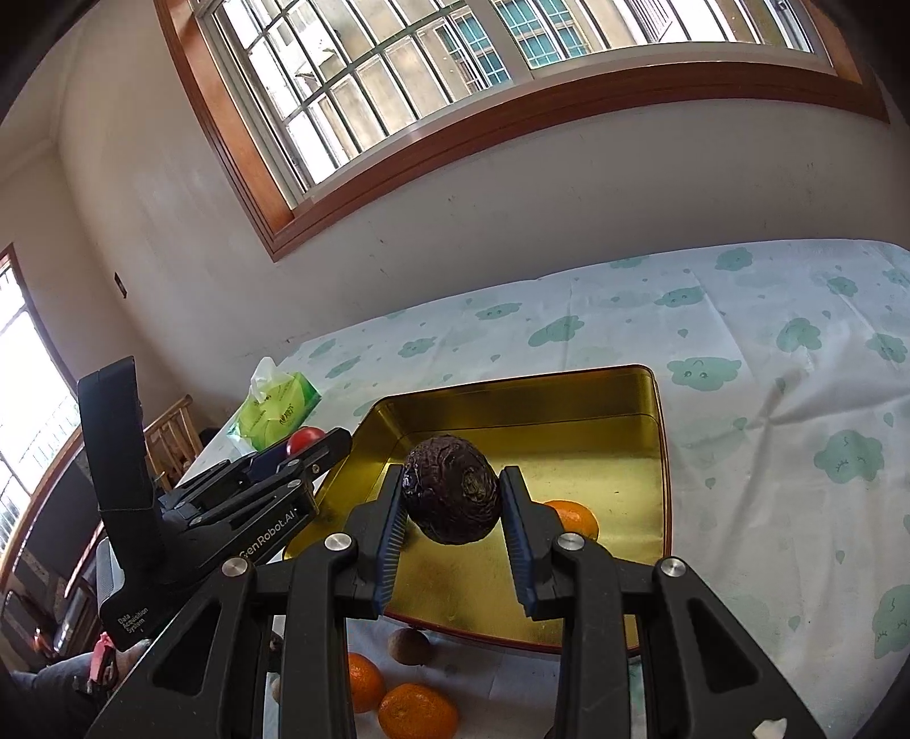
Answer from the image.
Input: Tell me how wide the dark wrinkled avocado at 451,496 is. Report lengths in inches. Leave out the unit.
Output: 1.5
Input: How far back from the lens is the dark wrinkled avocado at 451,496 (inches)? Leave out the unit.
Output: 4.0
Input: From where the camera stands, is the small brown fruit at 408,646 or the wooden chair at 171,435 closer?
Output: small brown fruit
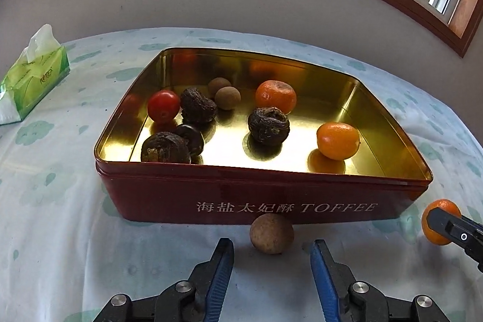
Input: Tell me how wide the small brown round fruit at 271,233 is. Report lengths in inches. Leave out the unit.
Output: 1.0
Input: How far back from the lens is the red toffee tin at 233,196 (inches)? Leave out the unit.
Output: 4.5
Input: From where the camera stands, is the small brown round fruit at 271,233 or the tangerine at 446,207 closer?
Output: small brown round fruit
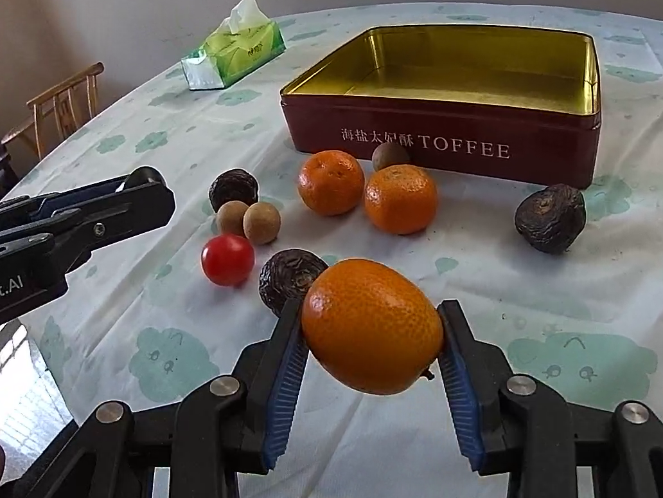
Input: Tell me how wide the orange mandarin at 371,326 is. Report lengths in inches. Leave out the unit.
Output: 1.5
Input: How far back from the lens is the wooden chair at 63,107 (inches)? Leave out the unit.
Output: 42.3
